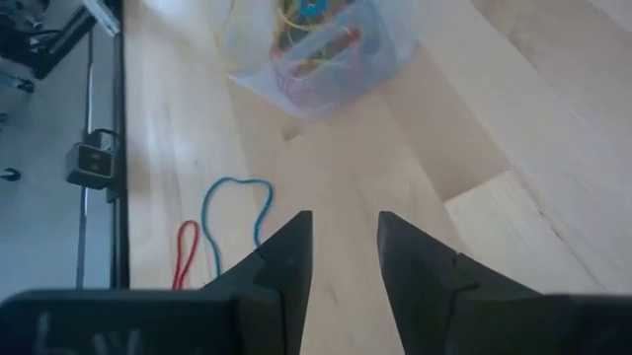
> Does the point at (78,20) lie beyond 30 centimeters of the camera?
Yes
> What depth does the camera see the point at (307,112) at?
28.6 centimeters
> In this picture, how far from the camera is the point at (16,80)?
346.3 centimeters
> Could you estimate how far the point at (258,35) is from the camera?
36.8 centimeters
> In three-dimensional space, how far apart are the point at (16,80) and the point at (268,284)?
484.4 centimeters
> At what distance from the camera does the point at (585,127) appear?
18.6 centimeters
